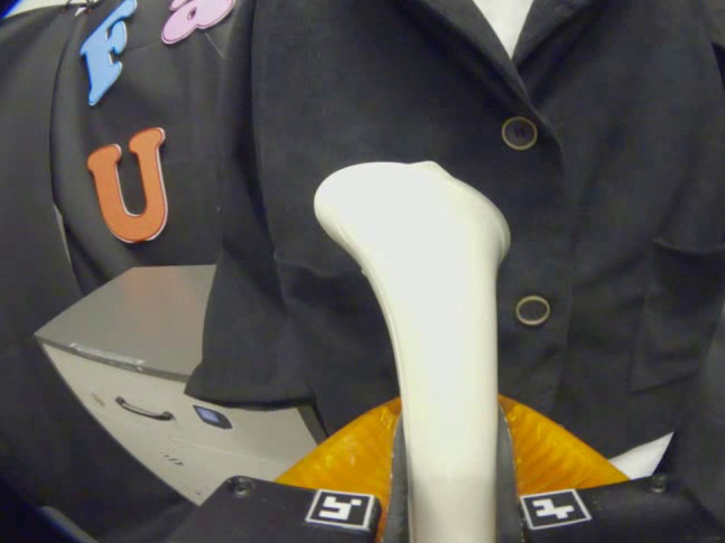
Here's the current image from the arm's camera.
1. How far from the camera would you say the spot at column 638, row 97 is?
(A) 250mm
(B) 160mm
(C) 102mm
(B) 160mm
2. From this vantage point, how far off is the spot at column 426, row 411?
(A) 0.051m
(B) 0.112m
(B) 0.112m
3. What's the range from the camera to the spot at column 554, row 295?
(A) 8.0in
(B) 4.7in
(A) 8.0in
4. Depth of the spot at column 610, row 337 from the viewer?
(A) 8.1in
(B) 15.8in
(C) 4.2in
(A) 8.1in
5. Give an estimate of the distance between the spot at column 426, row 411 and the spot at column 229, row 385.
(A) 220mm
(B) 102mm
(A) 220mm
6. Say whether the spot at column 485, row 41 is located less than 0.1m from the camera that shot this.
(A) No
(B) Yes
(A) No
